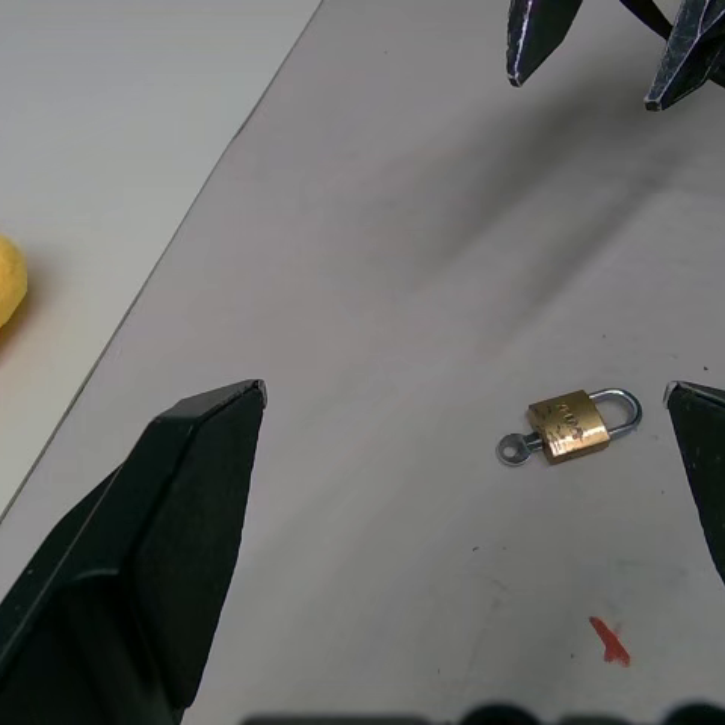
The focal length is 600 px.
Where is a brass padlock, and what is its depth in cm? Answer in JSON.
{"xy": [570, 426], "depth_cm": 21.8}
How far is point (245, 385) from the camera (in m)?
0.097
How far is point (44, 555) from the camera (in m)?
0.061
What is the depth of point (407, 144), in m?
0.330
